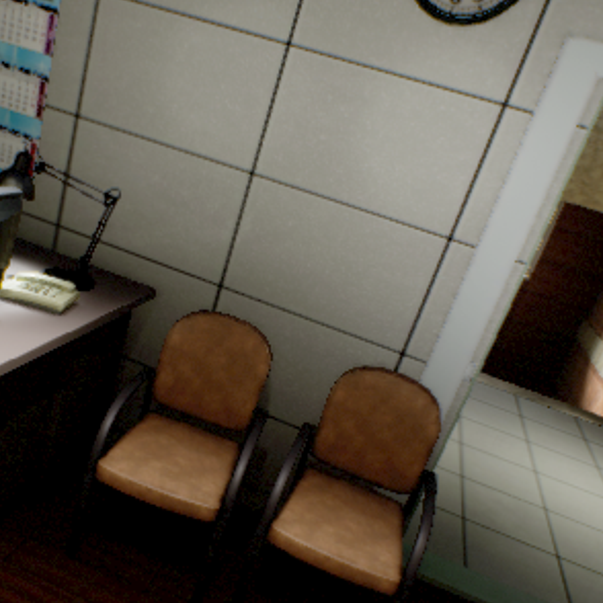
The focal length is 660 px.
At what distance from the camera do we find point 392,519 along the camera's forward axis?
2473 millimetres

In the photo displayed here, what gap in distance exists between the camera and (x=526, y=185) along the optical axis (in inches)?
98.7

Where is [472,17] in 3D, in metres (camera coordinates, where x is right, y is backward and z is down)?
(0.55, -2.40, -0.94)

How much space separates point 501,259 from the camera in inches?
101

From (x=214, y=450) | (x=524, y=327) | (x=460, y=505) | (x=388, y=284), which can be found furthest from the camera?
(x=524, y=327)

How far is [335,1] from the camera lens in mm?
2525

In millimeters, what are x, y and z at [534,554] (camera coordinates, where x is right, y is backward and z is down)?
(1186, -3465, 1326)

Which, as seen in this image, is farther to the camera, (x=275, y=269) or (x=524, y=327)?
(x=524, y=327)

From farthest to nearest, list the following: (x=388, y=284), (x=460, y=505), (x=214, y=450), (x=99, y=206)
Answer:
(x=460, y=505), (x=99, y=206), (x=388, y=284), (x=214, y=450)

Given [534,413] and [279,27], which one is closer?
[279,27]

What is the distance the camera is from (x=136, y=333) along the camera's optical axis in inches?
117

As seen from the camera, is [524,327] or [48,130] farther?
[524,327]

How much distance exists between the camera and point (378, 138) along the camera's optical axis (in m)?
2.59

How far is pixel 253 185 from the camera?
272 cm

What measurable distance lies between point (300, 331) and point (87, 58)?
1.44m

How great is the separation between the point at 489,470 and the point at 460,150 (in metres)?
2.45

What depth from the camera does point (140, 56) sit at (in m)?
2.70

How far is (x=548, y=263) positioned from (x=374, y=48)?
864cm

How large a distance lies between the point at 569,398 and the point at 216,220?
8.22 m

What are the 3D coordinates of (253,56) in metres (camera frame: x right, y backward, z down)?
(-0.20, -2.62, -0.93)

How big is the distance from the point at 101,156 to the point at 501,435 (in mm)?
3496

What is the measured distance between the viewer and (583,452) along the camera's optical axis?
511cm

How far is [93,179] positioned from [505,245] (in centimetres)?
172
